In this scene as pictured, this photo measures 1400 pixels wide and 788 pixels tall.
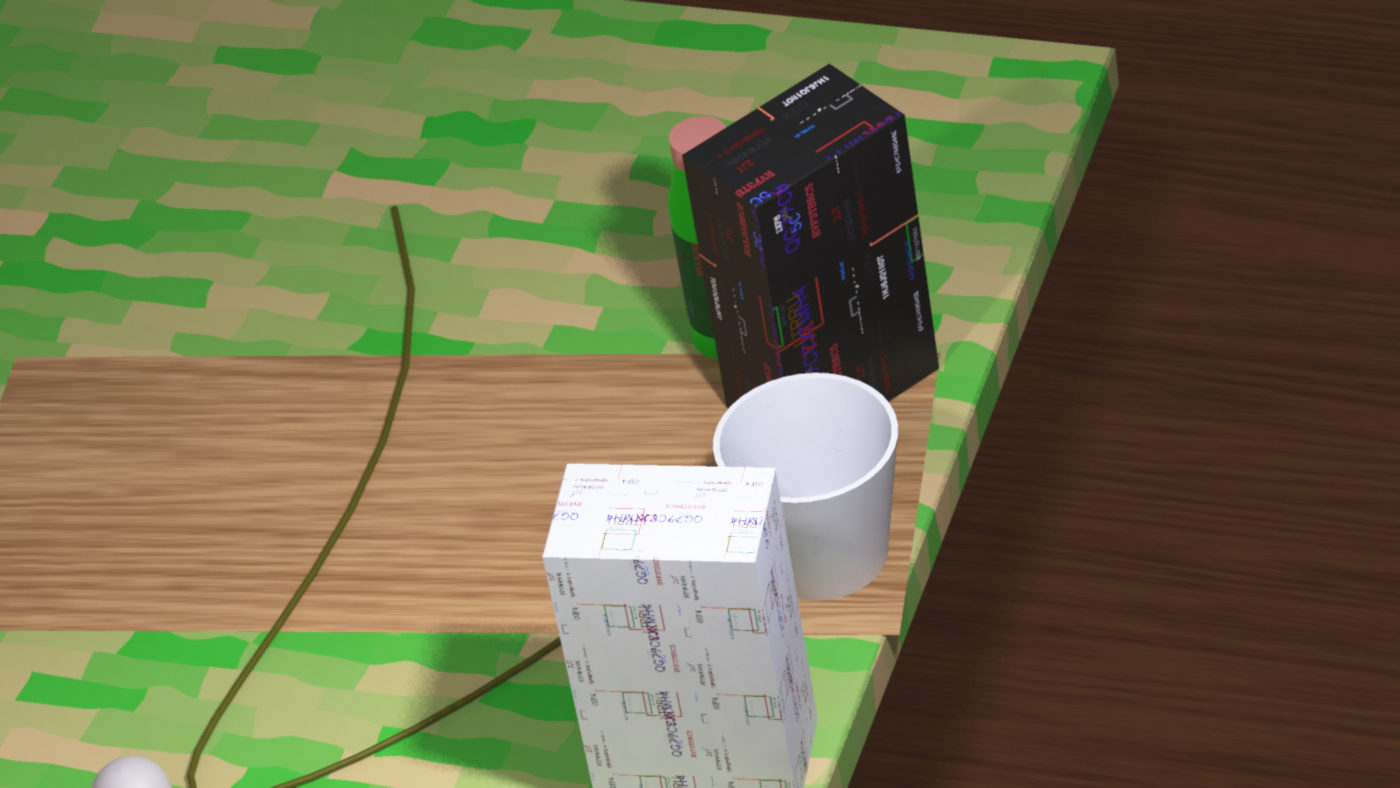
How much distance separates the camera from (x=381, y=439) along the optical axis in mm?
2588

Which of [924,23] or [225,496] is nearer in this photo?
[225,496]

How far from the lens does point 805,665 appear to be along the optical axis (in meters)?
2.37

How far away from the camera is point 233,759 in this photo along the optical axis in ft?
8.00

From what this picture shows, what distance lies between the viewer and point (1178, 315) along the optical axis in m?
3.50

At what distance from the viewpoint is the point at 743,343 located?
2.52 meters

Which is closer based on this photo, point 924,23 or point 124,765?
point 124,765

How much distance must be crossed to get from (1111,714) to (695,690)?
96.1 centimetres

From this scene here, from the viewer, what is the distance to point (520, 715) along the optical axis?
243.5 centimetres

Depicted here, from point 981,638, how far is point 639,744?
976 millimetres

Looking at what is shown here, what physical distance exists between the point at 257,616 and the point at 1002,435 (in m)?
1.03

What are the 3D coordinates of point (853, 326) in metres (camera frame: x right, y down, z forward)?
(0.077, -0.034, 2.514)

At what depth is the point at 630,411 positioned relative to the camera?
2584 mm

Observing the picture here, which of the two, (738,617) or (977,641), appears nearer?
(738,617)

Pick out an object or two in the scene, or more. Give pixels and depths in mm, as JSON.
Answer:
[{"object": "cup", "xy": [821, 473], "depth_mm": 2495}]

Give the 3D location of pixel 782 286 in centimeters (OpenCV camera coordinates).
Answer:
(4.1, -5.3, 246.4)

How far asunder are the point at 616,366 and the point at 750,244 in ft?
0.61

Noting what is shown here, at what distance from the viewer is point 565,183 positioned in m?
2.72
